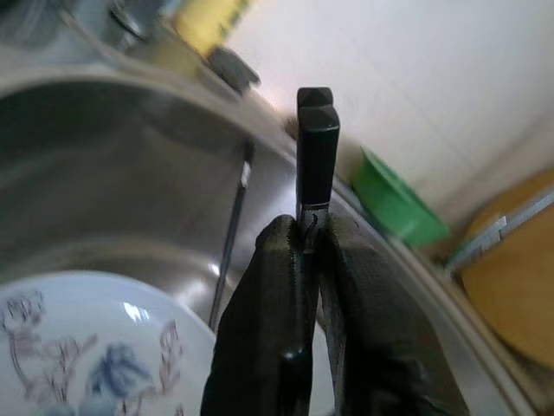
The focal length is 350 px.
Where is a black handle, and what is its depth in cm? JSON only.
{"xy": [318, 117], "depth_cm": 8.1}
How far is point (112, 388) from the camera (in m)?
0.204
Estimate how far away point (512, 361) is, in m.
0.348
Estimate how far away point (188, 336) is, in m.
0.262
